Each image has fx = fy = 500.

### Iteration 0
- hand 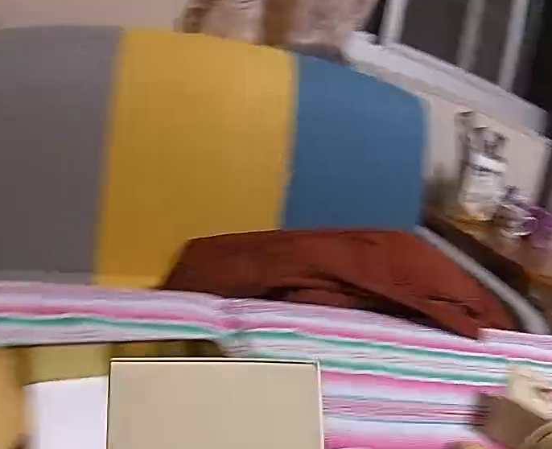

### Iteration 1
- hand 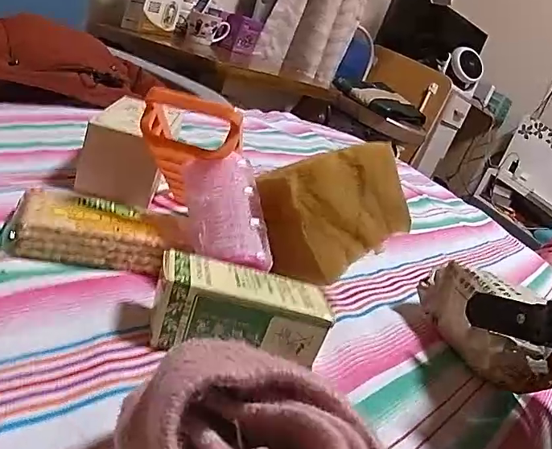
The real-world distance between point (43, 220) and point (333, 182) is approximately 140 mm.
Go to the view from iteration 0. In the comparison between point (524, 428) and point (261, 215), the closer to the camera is point (524, 428).
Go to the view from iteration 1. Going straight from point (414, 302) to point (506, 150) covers 2788 mm.

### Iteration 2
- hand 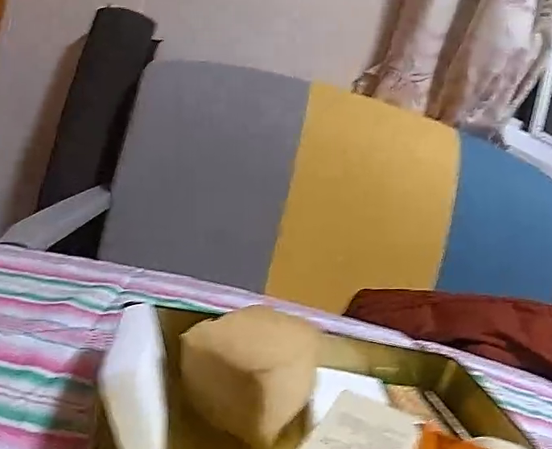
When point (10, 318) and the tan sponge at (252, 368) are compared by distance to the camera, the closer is the tan sponge at (252, 368).
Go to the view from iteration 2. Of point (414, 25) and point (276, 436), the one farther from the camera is point (414, 25).
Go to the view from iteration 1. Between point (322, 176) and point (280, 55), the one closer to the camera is point (322, 176).

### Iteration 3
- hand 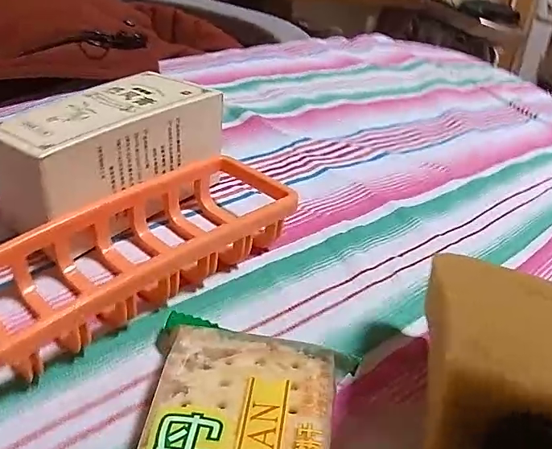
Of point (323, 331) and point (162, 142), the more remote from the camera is point (162, 142).
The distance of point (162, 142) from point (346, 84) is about 248 mm.
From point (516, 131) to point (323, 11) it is 848 mm.

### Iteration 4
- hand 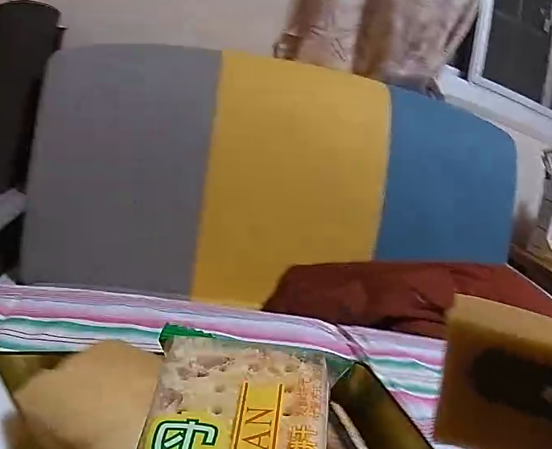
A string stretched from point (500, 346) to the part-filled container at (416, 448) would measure 133 mm.
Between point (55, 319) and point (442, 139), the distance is 972 mm.
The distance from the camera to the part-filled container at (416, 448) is 263 mm.

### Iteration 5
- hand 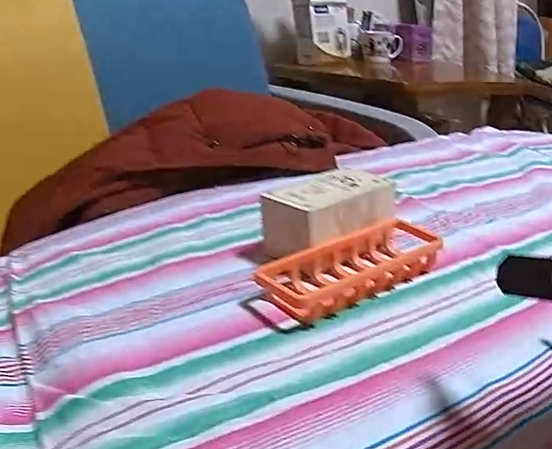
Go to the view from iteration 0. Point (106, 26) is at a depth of 996 mm.
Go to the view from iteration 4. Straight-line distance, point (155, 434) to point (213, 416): 15 mm.
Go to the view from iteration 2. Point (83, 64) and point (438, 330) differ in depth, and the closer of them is point (438, 330).
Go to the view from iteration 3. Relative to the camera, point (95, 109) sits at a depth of 197 mm.
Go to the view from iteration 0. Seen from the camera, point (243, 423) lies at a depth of 99 mm.
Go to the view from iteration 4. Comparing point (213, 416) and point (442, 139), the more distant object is point (442, 139).
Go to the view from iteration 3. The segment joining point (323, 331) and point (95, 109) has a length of 130 mm.
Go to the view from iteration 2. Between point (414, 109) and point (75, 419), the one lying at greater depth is point (414, 109).
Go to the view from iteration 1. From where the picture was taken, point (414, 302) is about 339 mm away.
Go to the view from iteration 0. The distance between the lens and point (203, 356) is 333 mm.
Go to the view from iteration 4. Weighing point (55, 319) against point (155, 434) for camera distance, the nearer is point (155, 434).
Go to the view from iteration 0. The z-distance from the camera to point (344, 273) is 625 mm.
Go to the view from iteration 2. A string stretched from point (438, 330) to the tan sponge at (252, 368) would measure 476 mm.
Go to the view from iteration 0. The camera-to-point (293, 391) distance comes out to 104 mm.
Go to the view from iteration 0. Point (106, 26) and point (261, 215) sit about 547 mm from each other.
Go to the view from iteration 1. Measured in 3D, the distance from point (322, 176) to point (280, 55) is 1626 mm.
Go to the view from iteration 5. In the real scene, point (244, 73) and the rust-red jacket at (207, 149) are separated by 600 mm, point to point.
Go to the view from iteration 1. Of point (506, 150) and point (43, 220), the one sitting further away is point (506, 150).
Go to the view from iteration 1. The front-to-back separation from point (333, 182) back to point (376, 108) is 1598 mm.
